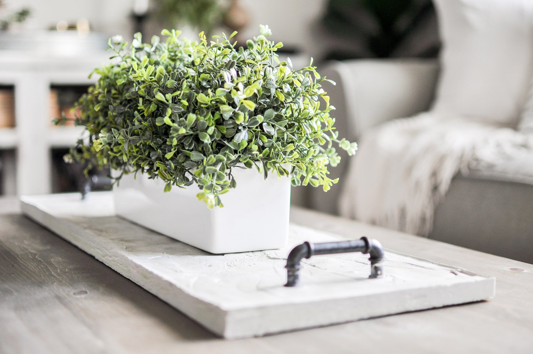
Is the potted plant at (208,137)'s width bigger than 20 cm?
Yes
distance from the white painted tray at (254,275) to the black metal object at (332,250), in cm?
11.4 cm or so.
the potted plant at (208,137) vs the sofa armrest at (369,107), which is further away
The sofa armrest is the more distant one.
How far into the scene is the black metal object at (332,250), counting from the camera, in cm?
Looks like 113.1 cm.
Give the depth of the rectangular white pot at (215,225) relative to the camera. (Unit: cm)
It's roughly 128.6 cm from the lens.
